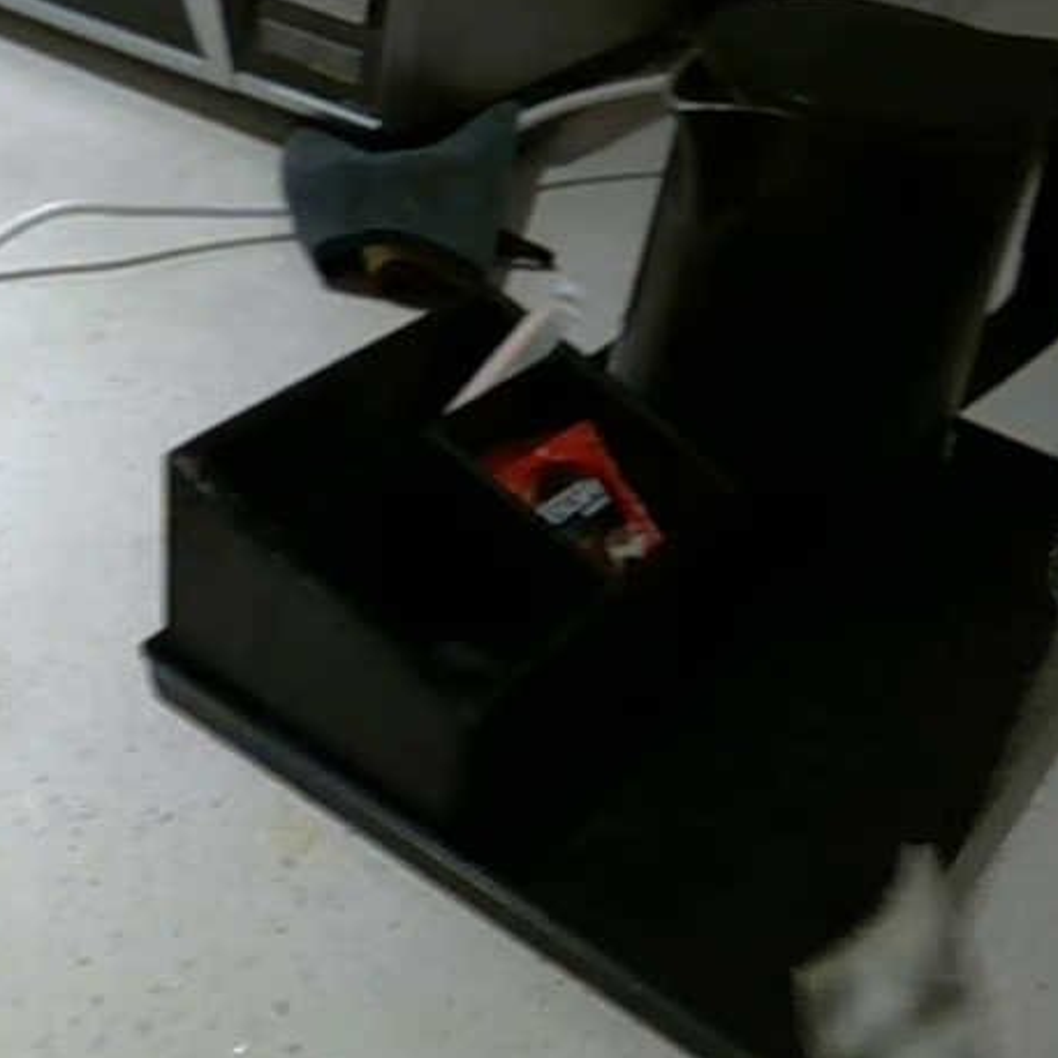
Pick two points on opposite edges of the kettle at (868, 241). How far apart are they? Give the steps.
True span ≈ 15.5 cm
Opposite edges: (814, 472), (922, 12)
Apparent span = sqrt((922 - 814)^2 + (472 - 12)^2) = 473 px
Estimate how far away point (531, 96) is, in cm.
81.9
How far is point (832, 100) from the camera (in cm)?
44.5
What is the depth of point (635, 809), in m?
0.459
